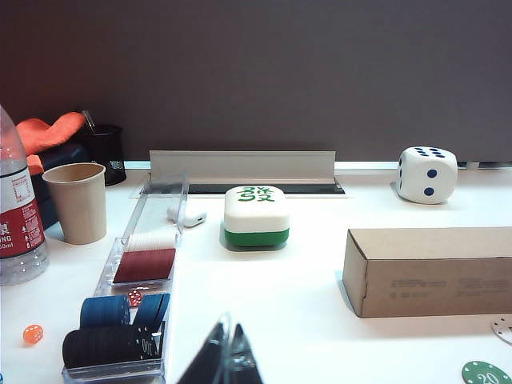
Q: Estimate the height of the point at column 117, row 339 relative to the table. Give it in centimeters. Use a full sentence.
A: Measured up from the table, the point at column 117, row 339 is at 3.9 cm.
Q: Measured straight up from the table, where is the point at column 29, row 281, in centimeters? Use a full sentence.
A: The point at column 29, row 281 is 0.0 cm above the table.
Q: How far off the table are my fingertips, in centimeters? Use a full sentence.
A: To bring its tips level with the table, the hand must descend 18.4 cm.
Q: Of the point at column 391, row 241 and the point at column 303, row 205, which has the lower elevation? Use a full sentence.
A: The one that's lower is the point at column 303, row 205.
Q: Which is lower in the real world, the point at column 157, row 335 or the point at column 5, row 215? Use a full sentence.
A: Of the point at column 157, row 335 and the point at column 5, row 215, the point at column 157, row 335 is lower.
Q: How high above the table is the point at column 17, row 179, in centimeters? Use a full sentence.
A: Relative to the table, the height of the point at column 17, row 179 is 12.1 cm.
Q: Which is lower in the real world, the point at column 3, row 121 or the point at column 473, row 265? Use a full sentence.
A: Of the point at column 3, row 121 and the point at column 473, row 265, the point at column 473, row 265 is lower.
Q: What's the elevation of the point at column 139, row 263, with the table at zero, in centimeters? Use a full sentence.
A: Measured up from the table, the point at column 139, row 263 is at 3.5 cm.
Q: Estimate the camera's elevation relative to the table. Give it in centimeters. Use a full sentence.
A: The lens's height over the table is 25.5 cm.
